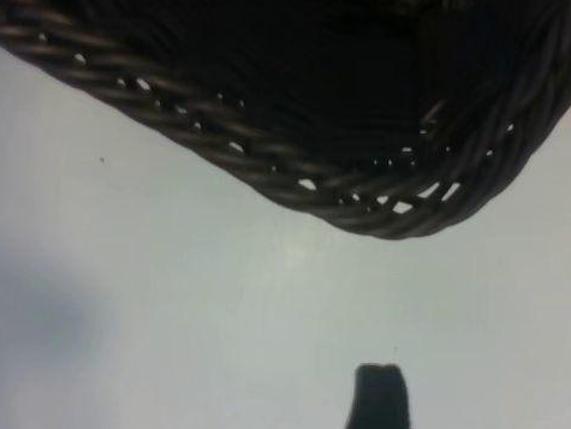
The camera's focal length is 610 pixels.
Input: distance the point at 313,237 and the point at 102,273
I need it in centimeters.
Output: 6.5 centimeters
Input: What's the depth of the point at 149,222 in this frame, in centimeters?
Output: 18.4 centimeters
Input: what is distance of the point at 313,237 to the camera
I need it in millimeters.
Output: 178 millimeters
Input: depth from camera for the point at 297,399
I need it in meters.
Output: 0.188 meters
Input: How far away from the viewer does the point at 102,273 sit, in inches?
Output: 7.4 inches
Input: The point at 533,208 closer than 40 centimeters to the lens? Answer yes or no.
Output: yes
